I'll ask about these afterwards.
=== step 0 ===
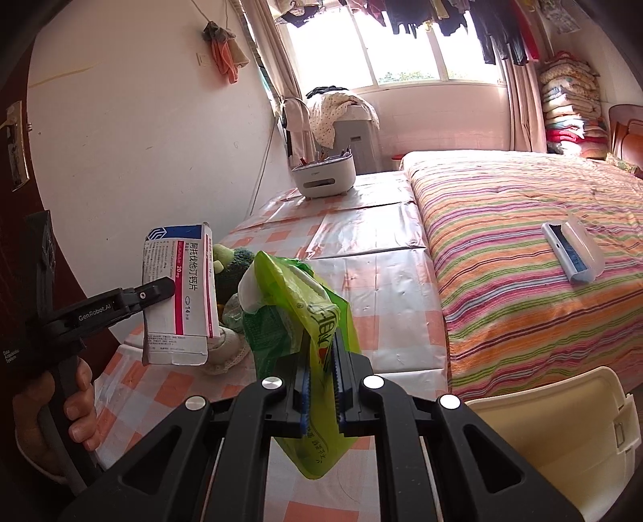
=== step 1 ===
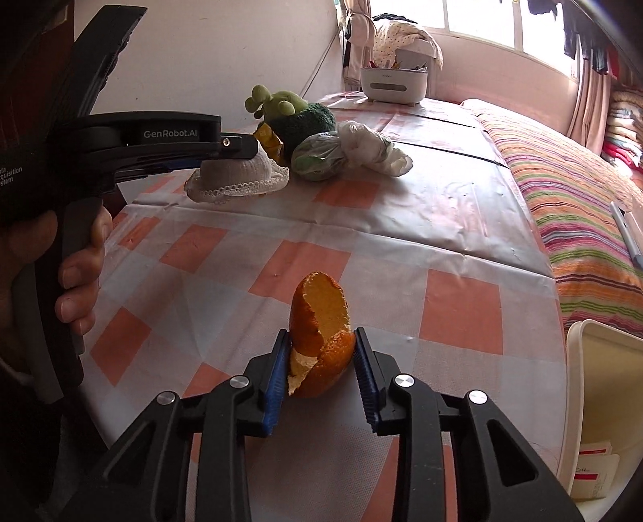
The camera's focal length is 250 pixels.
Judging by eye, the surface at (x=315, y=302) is 11.3 centimetres from the camera.
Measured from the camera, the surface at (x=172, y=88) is 42.9 centimetres away.
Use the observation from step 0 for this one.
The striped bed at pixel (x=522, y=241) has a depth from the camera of 32.1 centimetres.
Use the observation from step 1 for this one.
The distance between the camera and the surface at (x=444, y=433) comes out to 9.1 centimetres.
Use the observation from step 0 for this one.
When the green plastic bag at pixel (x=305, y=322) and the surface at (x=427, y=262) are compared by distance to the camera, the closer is the green plastic bag at pixel (x=305, y=322).
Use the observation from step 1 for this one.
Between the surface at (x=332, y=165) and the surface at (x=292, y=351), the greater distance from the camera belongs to the surface at (x=332, y=165).
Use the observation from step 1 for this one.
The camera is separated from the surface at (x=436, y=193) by 22.9 centimetres.
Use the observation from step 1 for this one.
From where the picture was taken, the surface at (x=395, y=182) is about 24.9 centimetres away.
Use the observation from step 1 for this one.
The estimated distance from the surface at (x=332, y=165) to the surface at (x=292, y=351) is 19.6 centimetres.
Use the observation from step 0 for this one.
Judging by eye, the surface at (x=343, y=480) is 14.3 centimetres from the camera.
